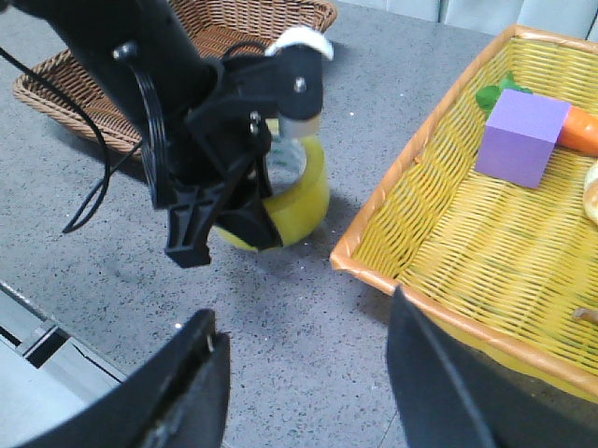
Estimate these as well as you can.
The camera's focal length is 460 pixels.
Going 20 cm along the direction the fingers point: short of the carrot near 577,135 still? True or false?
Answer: True.
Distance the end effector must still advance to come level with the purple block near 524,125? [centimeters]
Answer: 31.2 cm.
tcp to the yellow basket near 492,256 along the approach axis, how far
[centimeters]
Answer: 25.4 cm.
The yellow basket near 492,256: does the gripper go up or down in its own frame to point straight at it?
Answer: Down.
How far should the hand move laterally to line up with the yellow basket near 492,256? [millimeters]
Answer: Right: 160 mm.
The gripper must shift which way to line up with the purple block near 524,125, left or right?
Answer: Right.
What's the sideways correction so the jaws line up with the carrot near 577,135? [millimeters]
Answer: Right: 266 mm.
